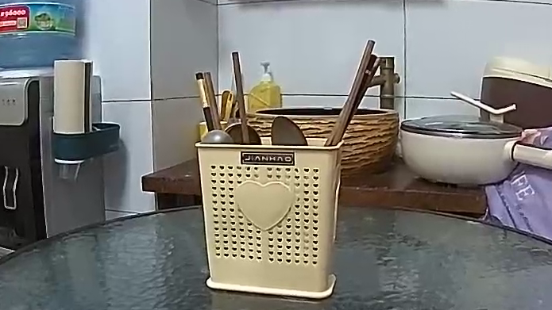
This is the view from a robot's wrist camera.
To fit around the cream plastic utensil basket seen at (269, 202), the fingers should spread 13.4 centimeters.
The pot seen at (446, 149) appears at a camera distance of 94.9 centimeters.
